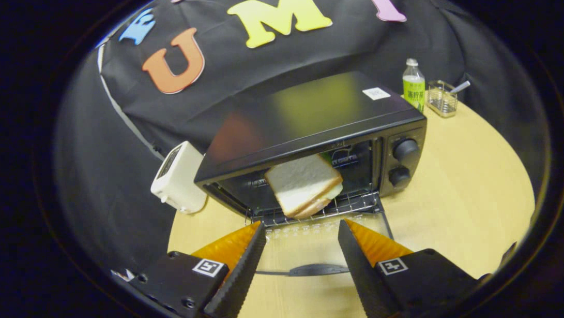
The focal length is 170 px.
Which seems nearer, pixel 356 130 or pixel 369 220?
pixel 356 130

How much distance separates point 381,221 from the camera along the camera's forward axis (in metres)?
0.238

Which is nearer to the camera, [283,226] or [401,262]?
[401,262]

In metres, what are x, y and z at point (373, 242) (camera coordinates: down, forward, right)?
(0.069, 0.091, 0.063)

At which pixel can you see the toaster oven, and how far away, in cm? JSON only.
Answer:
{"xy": [319, 141], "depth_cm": 17.4}

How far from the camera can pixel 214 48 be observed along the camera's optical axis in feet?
1.489

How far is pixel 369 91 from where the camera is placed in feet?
0.680

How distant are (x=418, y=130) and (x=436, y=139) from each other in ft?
0.877

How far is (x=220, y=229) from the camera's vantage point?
0.386 meters

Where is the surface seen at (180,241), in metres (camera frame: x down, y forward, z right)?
(0.306, 0.407, -0.352)

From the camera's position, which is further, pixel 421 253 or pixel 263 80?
pixel 263 80

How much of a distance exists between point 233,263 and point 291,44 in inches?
26.14

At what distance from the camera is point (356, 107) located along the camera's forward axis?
0.620ft

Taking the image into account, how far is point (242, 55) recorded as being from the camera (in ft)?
1.587

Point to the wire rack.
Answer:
(340, 206)

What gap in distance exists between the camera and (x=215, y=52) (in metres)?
0.463

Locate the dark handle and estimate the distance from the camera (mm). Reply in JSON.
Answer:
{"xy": [315, 269], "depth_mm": 223}

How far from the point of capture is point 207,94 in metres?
0.575

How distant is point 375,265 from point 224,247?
0.326 feet

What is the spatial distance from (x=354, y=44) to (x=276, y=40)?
0.292 meters
